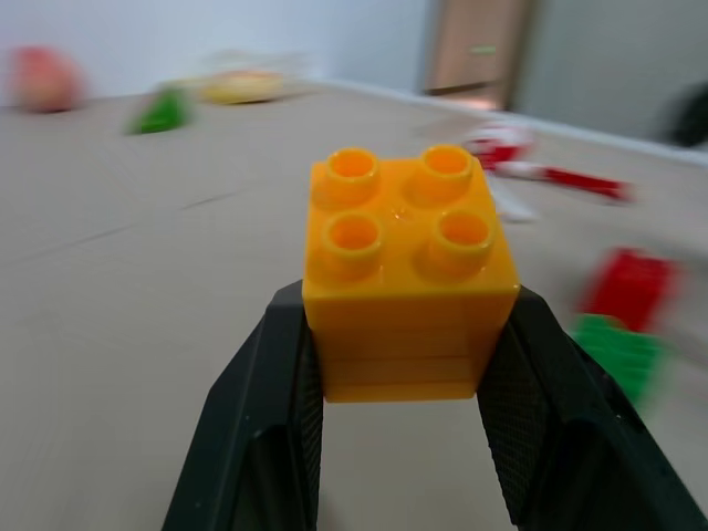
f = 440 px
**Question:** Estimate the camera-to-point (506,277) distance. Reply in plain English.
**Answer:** 6.8 cm from the camera.

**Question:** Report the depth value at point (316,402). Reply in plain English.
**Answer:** About 7.7 cm from the camera.

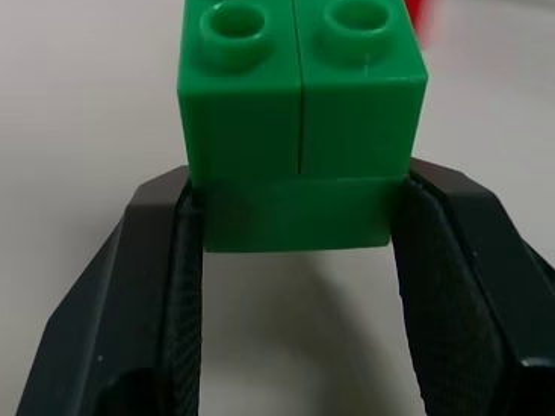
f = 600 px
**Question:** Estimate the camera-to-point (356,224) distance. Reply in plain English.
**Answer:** 10.0 cm from the camera.

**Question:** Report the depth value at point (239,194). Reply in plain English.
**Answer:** About 9.3 cm from the camera.

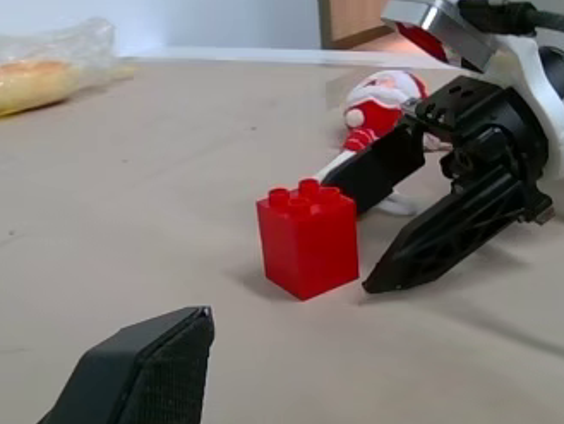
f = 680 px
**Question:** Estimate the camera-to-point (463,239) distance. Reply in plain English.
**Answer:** 28.6 cm from the camera.

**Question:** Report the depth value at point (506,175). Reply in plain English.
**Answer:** About 28.4 cm from the camera.

